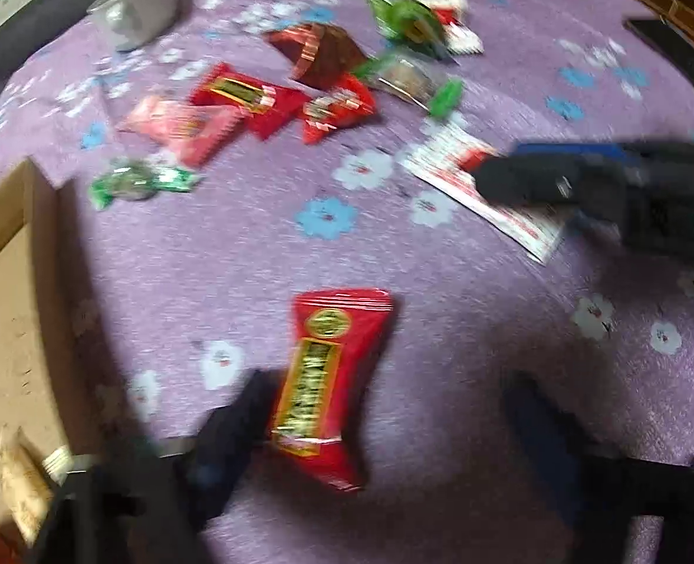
Of the surface at 523,170 and the surface at 611,42, the camera is farther from the surface at 611,42.
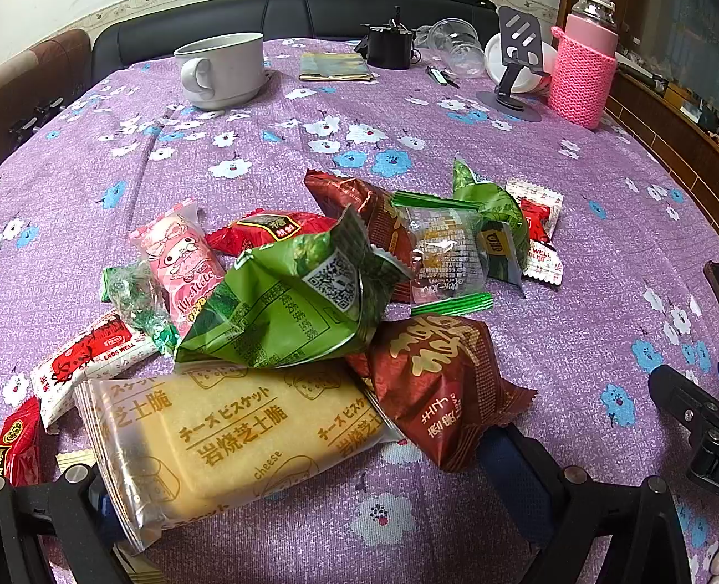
Of the surface at 574,498 and the surface at 388,145, the camera is farther from the surface at 388,145.
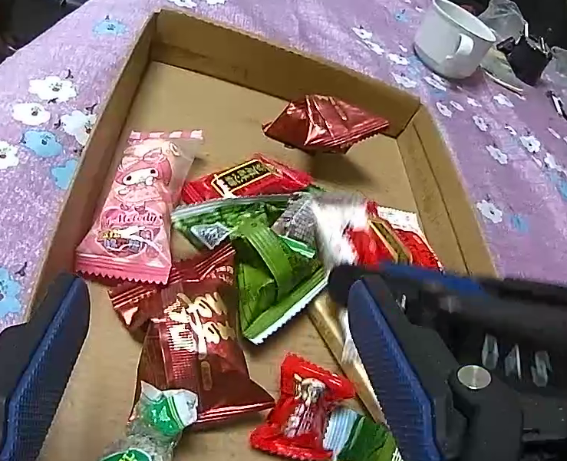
Of the surface at 384,37 and the surface at 87,268, the camera is farther from the surface at 384,37.
